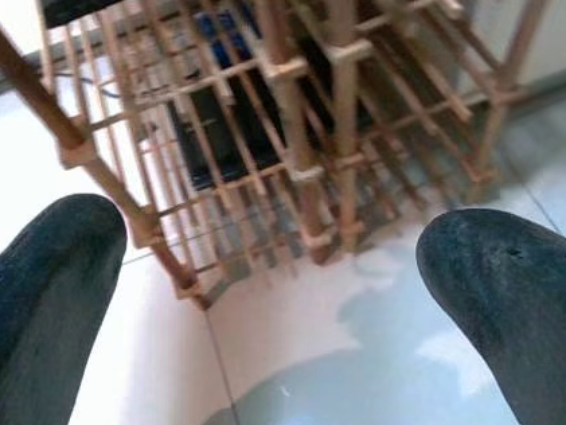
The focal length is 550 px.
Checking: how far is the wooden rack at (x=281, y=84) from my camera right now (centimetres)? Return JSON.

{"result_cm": 49.8}

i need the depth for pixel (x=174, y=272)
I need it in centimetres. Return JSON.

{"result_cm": 73.6}

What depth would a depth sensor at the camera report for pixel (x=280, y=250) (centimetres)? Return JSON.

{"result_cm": 88.2}

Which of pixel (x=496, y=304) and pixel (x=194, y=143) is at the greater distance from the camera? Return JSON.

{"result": "pixel (x=194, y=143)"}

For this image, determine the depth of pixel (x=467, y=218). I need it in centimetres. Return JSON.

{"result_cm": 9.4}

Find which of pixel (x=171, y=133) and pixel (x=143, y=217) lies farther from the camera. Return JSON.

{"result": "pixel (x=171, y=133)"}

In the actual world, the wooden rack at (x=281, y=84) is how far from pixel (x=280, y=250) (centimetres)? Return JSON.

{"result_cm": 42.4}

